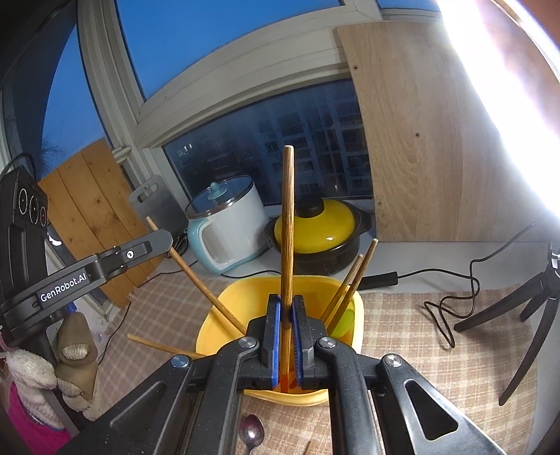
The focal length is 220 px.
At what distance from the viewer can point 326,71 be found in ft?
0.958

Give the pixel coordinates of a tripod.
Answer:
(525, 315)

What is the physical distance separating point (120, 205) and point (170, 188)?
0.196m

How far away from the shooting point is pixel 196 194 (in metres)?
0.686

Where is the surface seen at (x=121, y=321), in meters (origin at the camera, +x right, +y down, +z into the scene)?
(-0.441, 0.217, 0.443)

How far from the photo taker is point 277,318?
0.101 metres

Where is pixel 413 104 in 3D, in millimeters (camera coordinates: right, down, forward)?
(204, -215, 235)

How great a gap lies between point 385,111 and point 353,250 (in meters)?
0.243

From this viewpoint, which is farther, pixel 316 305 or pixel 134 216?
pixel 134 216

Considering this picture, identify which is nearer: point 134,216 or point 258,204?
point 258,204

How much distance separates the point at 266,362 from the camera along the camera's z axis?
72 mm

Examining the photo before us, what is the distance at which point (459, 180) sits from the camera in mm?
265

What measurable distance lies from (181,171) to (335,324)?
26.55 inches

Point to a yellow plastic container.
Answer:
(277,291)

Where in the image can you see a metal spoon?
(251, 429)

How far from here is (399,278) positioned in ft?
1.050

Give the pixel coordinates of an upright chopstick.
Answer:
(288, 217)

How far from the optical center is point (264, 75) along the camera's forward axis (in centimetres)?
31.4

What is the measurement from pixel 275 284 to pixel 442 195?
0.324m

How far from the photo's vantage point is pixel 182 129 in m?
0.477

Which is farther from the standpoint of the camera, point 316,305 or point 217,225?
point 217,225
